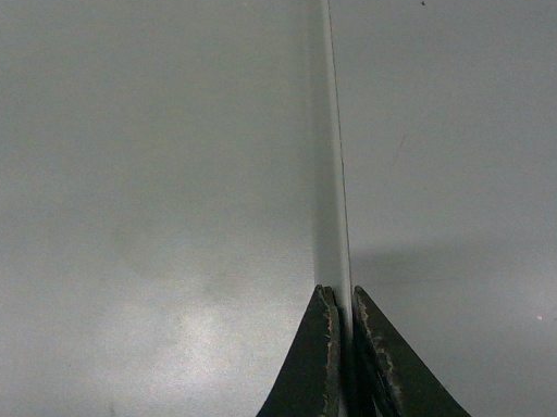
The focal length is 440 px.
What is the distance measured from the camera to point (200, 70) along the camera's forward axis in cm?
14.2

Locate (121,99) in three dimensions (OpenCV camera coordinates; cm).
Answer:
(-5.2, -3.6, 14.6)

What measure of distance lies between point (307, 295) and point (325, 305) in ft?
0.07

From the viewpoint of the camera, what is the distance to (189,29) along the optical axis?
0.492 feet

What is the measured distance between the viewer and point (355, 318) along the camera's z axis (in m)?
0.09

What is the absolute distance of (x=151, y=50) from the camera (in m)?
0.15

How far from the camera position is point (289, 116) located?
127 mm

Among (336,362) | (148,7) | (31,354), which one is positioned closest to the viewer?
(336,362)

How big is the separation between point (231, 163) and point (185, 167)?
0.01m

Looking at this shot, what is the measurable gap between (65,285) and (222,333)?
0.158 feet

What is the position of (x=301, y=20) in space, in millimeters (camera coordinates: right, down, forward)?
(8, -61, 139)

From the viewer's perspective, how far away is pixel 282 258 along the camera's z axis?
4.49 inches

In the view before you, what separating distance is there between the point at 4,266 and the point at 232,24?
104 millimetres

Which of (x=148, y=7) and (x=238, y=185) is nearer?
(x=238, y=185)

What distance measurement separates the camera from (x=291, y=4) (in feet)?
0.47

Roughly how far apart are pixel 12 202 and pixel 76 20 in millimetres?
74

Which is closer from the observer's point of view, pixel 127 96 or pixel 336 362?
pixel 336 362

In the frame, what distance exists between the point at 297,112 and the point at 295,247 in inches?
1.58

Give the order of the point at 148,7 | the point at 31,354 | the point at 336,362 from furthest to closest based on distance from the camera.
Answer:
the point at 148,7 → the point at 31,354 → the point at 336,362

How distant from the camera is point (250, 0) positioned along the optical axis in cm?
14.8

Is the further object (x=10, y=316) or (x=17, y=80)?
(x=17, y=80)

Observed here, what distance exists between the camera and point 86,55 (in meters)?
0.16

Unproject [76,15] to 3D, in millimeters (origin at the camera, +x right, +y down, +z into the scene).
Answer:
(-76, -73, 166)
